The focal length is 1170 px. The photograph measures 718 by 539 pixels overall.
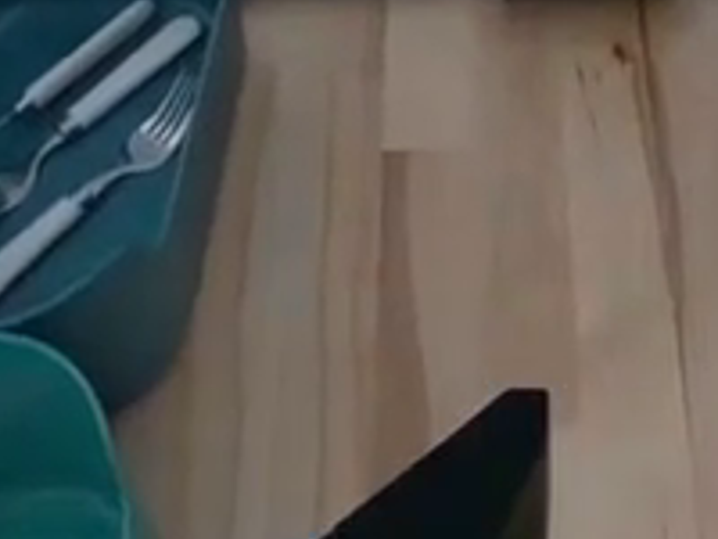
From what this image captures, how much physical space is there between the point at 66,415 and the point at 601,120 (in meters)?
0.294

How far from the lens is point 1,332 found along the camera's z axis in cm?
44.6

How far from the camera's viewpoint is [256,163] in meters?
0.616

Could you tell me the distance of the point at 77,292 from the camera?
1.480ft

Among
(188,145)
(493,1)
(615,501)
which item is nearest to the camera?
(615,501)

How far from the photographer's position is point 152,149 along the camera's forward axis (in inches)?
24.34

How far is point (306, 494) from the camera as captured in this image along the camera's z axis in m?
0.523

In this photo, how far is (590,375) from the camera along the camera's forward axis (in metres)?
0.525

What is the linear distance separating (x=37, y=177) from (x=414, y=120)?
189 millimetres

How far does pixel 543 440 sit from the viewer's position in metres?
0.099

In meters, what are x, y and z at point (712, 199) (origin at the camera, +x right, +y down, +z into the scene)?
(0.176, -0.035, 0.559)

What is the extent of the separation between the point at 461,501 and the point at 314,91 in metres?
0.564

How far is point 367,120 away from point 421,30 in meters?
0.066

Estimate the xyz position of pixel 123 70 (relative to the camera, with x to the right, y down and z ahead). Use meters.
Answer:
(-0.118, -0.104, 0.641)

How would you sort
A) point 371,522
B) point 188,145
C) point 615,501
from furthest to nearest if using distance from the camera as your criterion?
point 188,145 > point 615,501 > point 371,522

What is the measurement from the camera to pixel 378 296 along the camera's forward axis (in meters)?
0.565

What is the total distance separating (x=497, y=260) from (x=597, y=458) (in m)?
0.112

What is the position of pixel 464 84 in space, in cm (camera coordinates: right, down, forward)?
(5.8, -9.8, 62.0)

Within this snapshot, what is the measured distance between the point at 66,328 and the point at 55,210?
0.504 ft

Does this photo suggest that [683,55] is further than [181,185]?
Yes

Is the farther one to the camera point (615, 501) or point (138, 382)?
point (138, 382)

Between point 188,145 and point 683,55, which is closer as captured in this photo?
point 188,145

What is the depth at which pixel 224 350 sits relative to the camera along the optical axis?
22.24 inches
